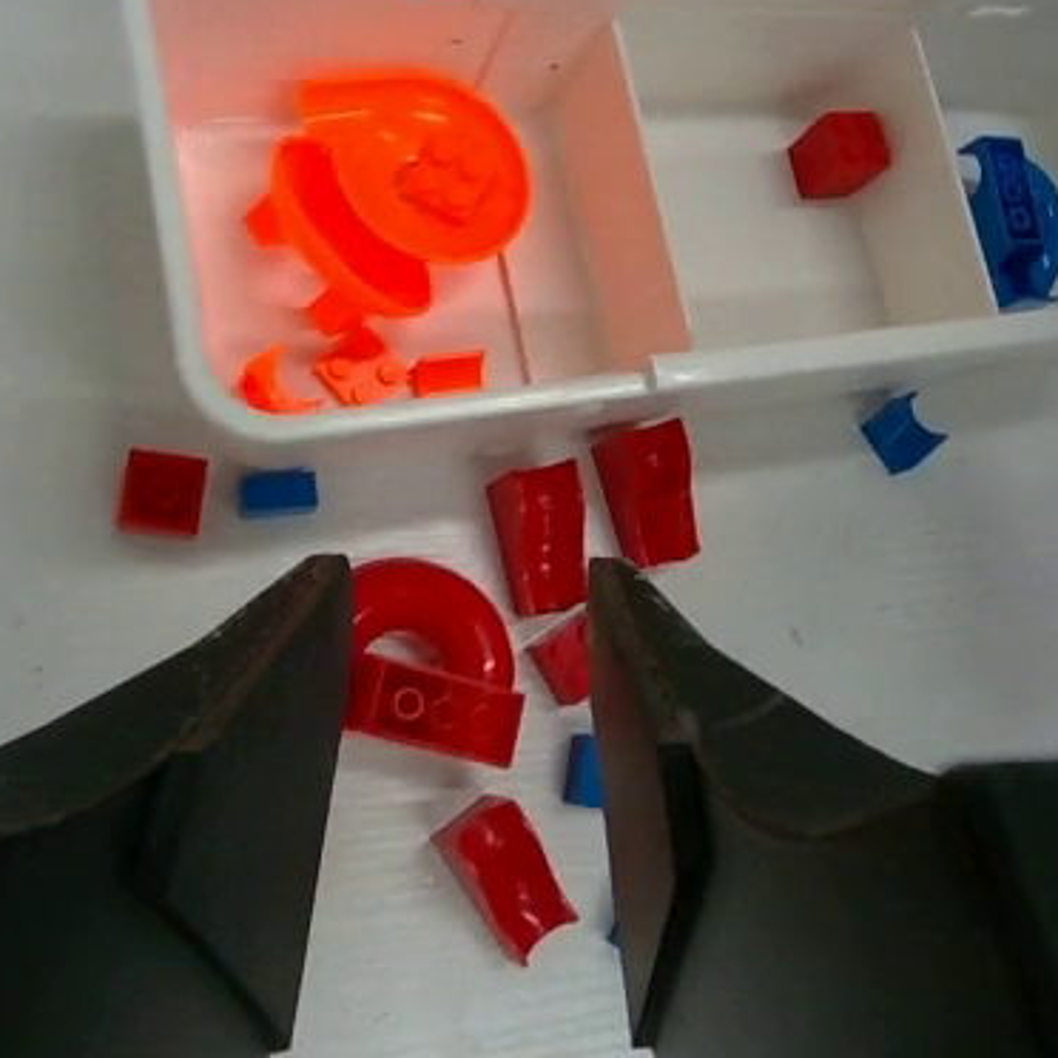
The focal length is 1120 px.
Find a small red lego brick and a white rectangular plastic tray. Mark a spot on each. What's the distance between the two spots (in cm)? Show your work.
Small red lego brick: at (493, 848), depth ≈ 22.8 cm
White rectangular plastic tray: at (655, 61), depth ≈ 27.4 cm
Offset across the image ≈ 18.3 cm
Depth offset = 27.4 - 22.8 = 4.6 cm
Straight-line distance = √(offset across the image² + depth offset²) = √(18.3² + 4.6²) = 18.9 cm
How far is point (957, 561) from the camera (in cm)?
30.2
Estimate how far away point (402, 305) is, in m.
0.238
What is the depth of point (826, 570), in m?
0.287
